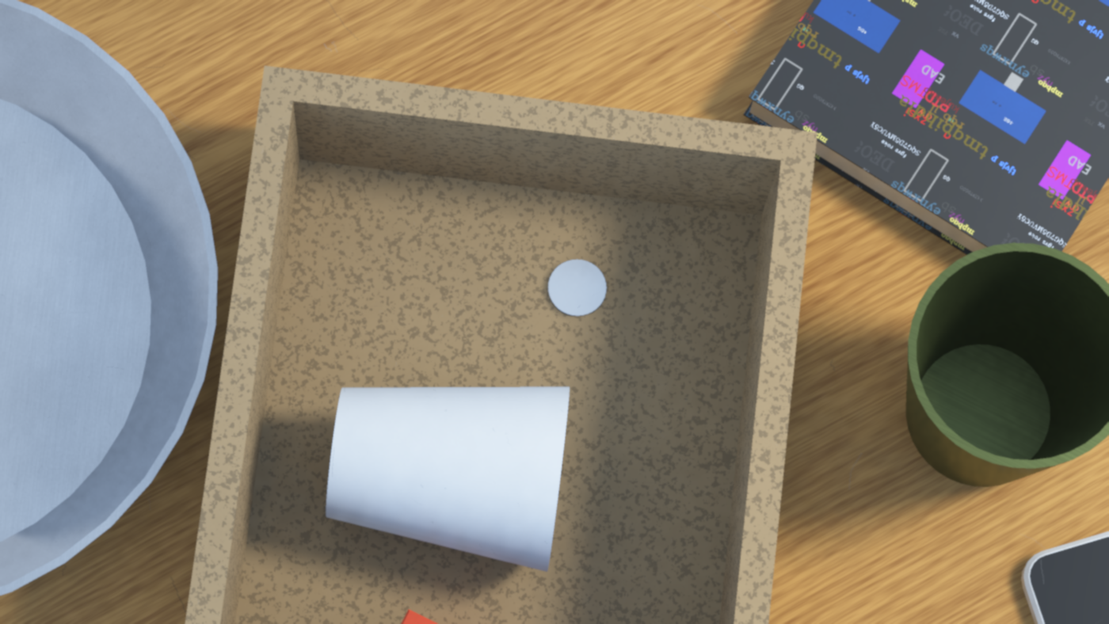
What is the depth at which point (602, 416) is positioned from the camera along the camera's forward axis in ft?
4.211

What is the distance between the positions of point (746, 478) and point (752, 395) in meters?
0.034

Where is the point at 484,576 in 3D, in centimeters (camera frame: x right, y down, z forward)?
(-2.6, 9.7, 126.7)

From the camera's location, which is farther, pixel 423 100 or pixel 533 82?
pixel 533 82

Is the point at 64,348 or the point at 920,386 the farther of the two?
the point at 64,348

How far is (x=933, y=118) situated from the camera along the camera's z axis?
129.7cm

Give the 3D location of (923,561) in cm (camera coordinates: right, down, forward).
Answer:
(13.7, 9.2, 127.8)

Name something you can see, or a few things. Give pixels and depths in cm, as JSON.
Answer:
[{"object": "cup", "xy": [452, 466], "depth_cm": 121.3}]

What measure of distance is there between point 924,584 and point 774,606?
0.185ft

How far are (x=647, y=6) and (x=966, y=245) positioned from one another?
0.503ft

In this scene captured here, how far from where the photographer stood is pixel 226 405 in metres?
1.205

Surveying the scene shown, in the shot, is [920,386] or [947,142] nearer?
[920,386]

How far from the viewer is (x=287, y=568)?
1265 millimetres

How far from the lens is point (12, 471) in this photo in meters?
1.268

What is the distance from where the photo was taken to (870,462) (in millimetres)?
1286

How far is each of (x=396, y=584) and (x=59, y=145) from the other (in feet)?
0.692

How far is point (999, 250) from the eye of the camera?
1.212m

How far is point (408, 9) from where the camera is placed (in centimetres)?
132.3
